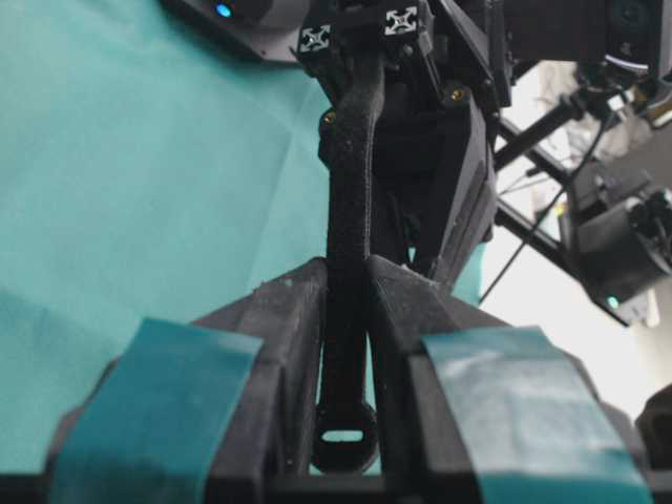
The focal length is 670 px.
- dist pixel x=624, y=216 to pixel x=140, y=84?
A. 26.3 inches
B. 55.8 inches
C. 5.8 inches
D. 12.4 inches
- A. 26.3 inches
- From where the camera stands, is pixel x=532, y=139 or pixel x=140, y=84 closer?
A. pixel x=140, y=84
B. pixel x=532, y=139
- A. pixel x=140, y=84
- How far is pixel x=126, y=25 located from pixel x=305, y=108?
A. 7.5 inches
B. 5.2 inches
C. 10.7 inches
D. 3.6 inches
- A. 7.5 inches
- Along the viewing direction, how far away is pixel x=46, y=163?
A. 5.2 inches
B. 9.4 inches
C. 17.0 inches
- C. 17.0 inches
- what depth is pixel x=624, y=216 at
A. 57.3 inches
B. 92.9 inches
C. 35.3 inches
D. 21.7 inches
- C. 35.3 inches
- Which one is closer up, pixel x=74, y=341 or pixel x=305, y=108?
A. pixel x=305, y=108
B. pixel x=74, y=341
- B. pixel x=74, y=341
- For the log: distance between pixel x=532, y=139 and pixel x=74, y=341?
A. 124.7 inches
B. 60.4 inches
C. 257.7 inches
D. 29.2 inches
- D. 29.2 inches
